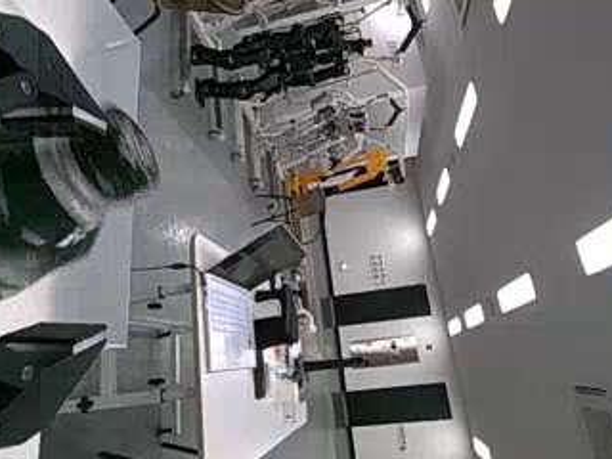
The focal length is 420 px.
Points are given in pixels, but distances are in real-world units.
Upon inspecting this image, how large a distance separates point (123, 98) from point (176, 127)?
2.584 m

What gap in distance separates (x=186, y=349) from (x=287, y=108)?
347.7 centimetres

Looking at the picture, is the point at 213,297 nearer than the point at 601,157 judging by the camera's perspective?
Yes

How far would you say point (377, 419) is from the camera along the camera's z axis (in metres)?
6.566

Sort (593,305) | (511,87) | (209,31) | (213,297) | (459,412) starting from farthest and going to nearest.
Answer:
(459,412) > (511,87) > (209,31) > (593,305) > (213,297)

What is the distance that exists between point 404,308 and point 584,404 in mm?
3352

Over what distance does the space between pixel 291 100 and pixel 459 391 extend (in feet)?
16.572

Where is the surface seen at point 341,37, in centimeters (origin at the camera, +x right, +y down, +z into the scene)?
(25.1, -139.2, 300.5)

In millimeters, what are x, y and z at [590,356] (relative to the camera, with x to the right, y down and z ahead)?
(2139, 962, 3240)

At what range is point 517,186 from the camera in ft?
13.363

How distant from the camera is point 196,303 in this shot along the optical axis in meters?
0.977

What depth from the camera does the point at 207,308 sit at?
3.287ft

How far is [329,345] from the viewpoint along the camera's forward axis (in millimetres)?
6665

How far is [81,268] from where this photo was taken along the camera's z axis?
379mm

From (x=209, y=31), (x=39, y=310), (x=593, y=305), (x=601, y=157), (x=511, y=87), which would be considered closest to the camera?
(x=39, y=310)

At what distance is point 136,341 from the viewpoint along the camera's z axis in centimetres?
192.1

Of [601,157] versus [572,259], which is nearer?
[601,157]

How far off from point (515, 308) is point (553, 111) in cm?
212.2

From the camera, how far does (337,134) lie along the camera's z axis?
4.306 metres

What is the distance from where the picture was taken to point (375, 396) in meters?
6.637

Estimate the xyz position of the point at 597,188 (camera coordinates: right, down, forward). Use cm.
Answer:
(195.1, -27.7, 287.7)

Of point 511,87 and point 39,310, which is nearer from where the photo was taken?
point 39,310

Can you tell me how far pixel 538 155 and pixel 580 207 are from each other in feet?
2.217
